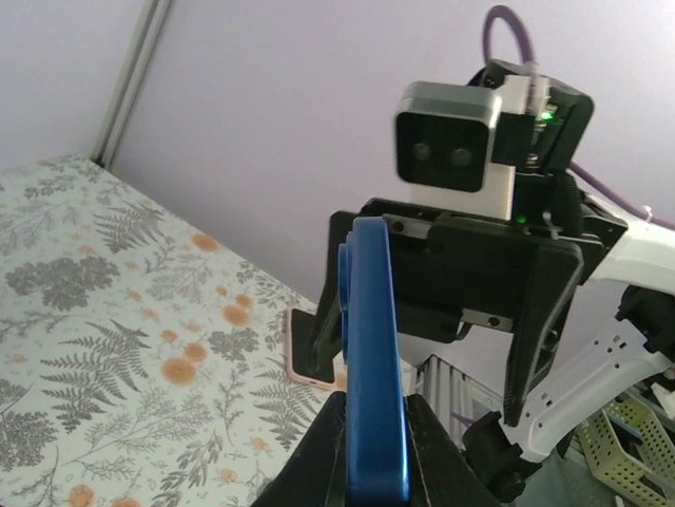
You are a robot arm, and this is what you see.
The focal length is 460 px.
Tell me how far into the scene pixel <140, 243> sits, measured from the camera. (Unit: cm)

71.9

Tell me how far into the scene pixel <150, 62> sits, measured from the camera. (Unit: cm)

79.6

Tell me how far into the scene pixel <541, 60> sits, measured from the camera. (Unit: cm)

66.0

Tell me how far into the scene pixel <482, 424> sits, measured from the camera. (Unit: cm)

56.7

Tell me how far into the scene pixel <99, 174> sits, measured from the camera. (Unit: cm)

80.6

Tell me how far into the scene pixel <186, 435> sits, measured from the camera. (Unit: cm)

50.6

